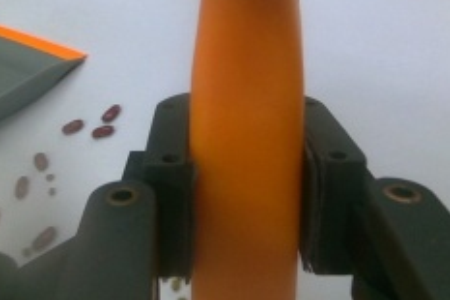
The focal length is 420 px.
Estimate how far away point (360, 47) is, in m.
0.295
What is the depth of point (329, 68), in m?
0.290
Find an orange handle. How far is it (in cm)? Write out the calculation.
Pixel: (248, 80)
Edge pixels: (192, 102), (302, 102)
Apparent span = 302 - 192 = 110 px
Physical span ≈ 2.2 cm
Depth = focal length * physical span / apparent span = 420 * 2.2 / 110 = 8.4 cm
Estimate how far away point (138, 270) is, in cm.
5.4
